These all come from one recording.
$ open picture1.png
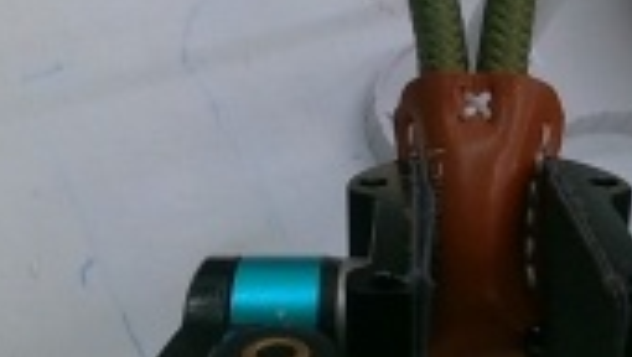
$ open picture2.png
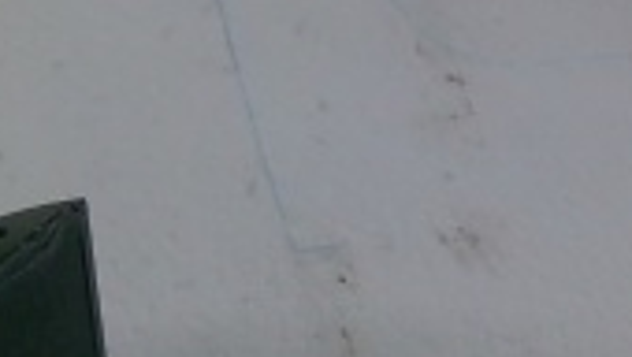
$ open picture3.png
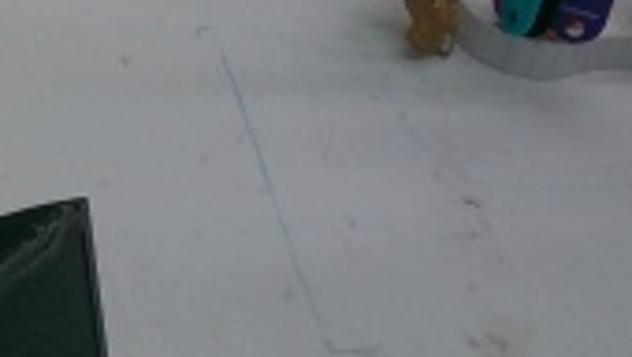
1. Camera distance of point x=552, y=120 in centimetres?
29.3 centimetres
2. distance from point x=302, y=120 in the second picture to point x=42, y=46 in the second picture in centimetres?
7.1 centimetres
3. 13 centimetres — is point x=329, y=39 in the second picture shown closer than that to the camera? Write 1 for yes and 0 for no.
0
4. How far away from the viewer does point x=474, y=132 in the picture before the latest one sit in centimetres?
22.4 centimetres
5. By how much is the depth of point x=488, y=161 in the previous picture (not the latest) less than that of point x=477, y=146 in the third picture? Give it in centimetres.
5.5 centimetres
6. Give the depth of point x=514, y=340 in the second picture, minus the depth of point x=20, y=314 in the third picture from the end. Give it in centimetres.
-6.3 centimetres
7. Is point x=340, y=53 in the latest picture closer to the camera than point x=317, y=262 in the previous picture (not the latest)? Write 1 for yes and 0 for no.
0
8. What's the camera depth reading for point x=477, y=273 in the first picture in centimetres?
9.6 centimetres
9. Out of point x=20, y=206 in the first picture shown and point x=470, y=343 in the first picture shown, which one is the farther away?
Point x=20, y=206 in the first picture shown
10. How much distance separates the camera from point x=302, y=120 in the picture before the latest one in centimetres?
21.8 centimetres
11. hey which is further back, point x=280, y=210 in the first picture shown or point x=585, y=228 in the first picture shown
Point x=280, y=210 in the first picture shown
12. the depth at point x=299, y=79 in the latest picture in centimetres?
28.5 centimetres
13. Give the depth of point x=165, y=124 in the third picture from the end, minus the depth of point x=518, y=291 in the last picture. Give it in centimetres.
5.4 centimetres
